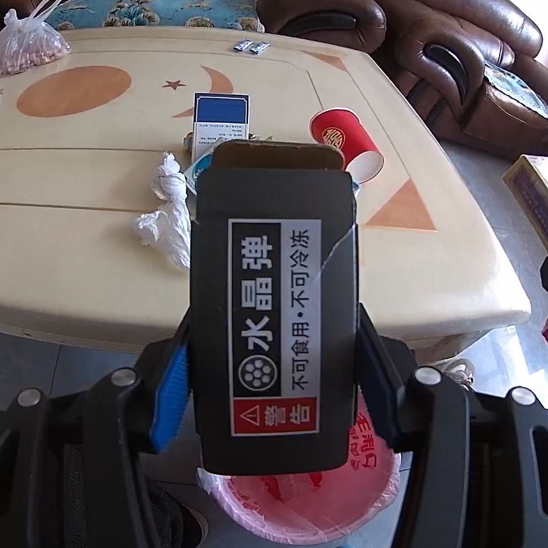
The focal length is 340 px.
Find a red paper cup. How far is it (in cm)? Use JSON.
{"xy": [339, 129], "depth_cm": 38.7}
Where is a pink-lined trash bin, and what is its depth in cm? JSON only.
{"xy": [315, 507], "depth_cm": 39.8}
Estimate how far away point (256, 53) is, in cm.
65.3
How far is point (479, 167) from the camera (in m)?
1.51
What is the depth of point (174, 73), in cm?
52.8
